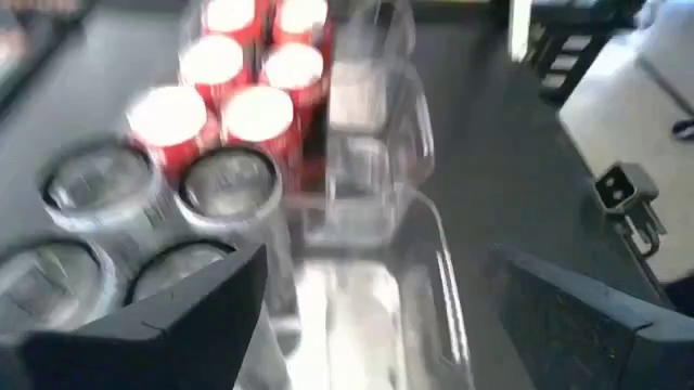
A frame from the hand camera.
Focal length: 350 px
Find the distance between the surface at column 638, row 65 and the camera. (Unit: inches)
80.6 inches
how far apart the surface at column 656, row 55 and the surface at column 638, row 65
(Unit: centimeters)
20.7 centimeters
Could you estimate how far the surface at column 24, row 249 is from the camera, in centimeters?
15.7 centimeters
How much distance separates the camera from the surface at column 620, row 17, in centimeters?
69.7 centimeters
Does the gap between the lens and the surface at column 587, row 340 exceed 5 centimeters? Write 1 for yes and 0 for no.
1
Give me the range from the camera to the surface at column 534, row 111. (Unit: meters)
0.492 meters
